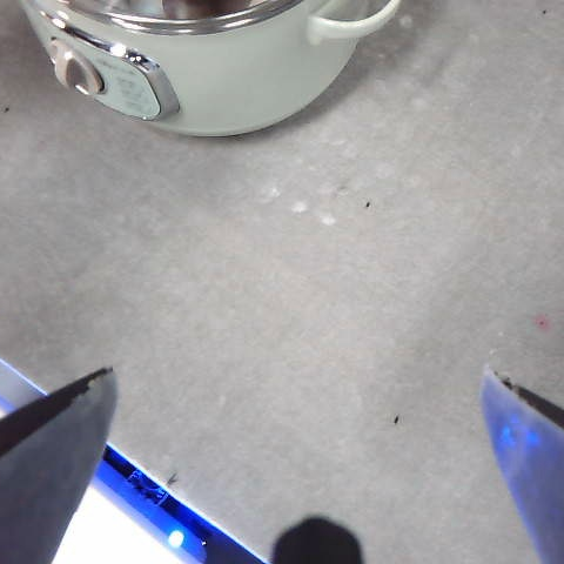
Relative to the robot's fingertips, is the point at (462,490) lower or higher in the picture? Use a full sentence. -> The point at (462,490) is lower in the picture.
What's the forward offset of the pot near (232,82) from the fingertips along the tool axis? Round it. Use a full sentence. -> The gripper's remaining advance to be level with the pot near (232,82) is 26 cm.
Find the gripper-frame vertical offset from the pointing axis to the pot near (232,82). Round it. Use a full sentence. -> The up/down offset of the pot near (232,82) from the tool axis, in the end effector's frame, is 7 cm up.
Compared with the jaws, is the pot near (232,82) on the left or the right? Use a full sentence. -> From the hand's current position, the pot near (232,82) is to the left.
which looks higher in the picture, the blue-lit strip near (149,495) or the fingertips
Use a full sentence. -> In the picture, the fingertips appear higher than the blue-lit strip near (149,495).
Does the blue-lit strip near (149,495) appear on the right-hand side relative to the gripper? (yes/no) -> no
